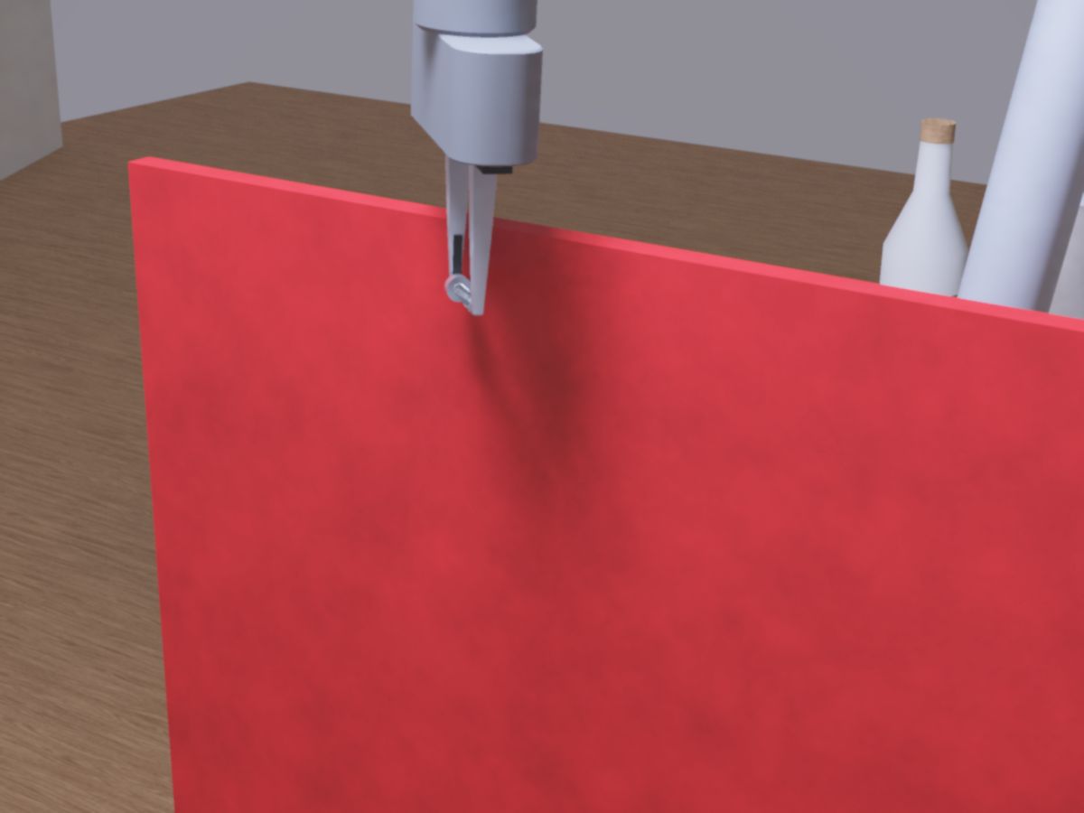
**Which has more distance from the camera: the surface at [83, 803] or the bolt at [459, 289]? Tell me briefly.**
The surface at [83, 803] lies farther out.

**From the bolt at [459, 289], how far is the surface at [83, 803] in metres? Tell me briefly.**
It comes to 1.62m.

**Which one is closer to the lens, the surface at [608, 231] or the surface at [159, 681], in this image? Tell me briefly.**
The surface at [159, 681] is closer to the camera.

**From the camera's viewpoint, is the surface at [489, 206] closer in than the surface at [886, 243]? Yes or no?**
Yes.

**How far back from the lens is the surface at [668, 158] in metres? Tell me briefly.**
It's 6.27m away.

**Depth reading at the surface at [369, 615] in metres? Tell me briefly.**
Approximately 1.14m.

